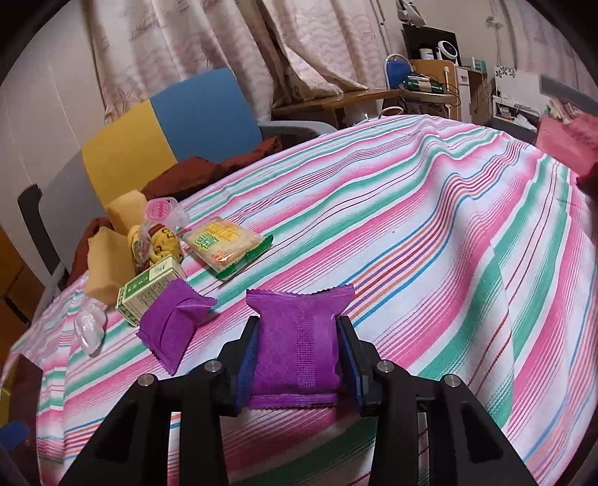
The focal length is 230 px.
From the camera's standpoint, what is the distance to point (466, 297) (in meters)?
0.104

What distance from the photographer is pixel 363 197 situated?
221 mm

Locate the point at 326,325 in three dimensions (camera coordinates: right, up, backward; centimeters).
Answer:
(1.3, -2.9, -10.1)

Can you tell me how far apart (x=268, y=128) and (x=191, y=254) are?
2.557 ft

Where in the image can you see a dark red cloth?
[209, 168]

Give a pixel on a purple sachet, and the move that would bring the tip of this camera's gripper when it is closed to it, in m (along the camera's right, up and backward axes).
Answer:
[299,337], offset (0.000, 0.003, 0.030)

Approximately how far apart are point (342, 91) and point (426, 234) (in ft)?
4.025

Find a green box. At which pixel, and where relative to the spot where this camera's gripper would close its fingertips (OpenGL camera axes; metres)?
(149, 295), offset (-0.130, 0.007, -0.041)

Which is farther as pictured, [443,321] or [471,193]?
[471,193]

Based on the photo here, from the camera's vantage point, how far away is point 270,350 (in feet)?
0.325

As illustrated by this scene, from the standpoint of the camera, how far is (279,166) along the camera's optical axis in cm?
35.1

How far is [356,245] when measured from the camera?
0.575ft

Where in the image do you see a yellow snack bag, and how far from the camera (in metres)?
(157, 243), 0.199 metres

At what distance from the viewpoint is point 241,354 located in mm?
85

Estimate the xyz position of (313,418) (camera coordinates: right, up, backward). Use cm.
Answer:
(0.8, -7.7, -9.4)

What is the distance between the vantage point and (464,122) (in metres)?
1.307

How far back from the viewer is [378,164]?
272 mm

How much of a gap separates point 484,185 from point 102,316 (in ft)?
1.514

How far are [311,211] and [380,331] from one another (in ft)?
0.475

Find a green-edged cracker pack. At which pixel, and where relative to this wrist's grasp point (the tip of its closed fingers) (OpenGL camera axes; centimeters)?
(224,246), offset (-6.5, 5.0, -6.7)

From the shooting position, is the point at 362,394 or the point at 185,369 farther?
the point at 185,369

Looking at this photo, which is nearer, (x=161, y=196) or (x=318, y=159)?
(x=318, y=159)

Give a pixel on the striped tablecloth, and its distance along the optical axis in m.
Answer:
(411,243), 0.159 m
